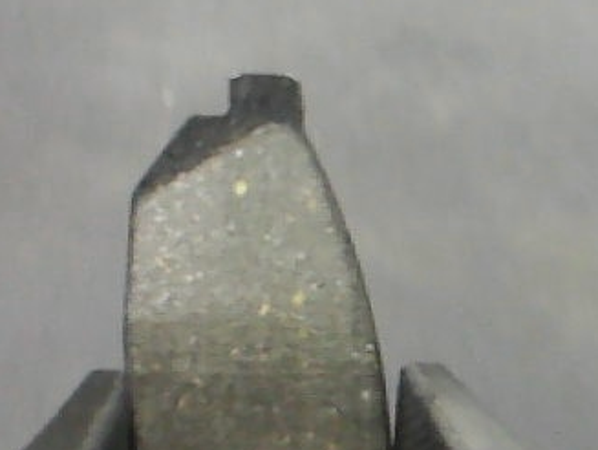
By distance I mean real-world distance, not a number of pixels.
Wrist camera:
How far is the point at <48, 171> from the point at <207, 224>?
Answer: 39.7 cm
Estimate, in the real 3D scene, the distance from the point at <414, 0> to the point at <587, 52>.
Answer: 11.4 cm
Give me the range from the camera to the point at <573, 277>.
Answer: 40.2 cm
What's the range from the camera to the point at <523, 412>?
Answer: 37.3 cm
Does the point at <414, 0> or the point at <48, 171> sit farther from the camera?
Answer: the point at <414, 0>
Given 30 cm, is the point at <587, 52> nearer the camera than that? Return a boolean.
Answer: false
How far is it from the point at <523, 412> over to the point at <573, 277>?
Answer: 6.7 cm
Would you say the point at <445, 81> is behind the point at <207, 224>, depth-wise, from the camera's view? Return a boolean.
Answer: true
